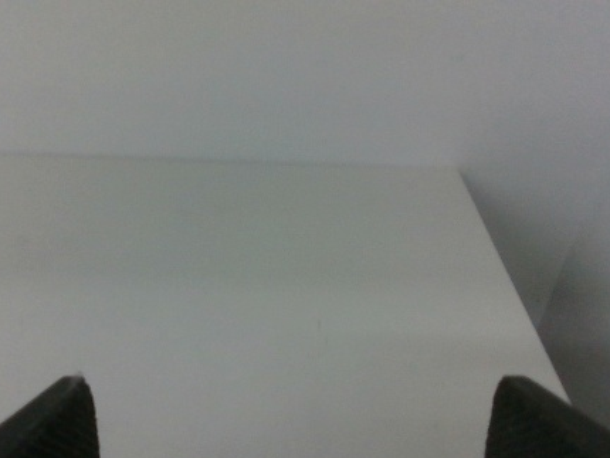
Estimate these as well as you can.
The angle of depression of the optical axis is 34°.
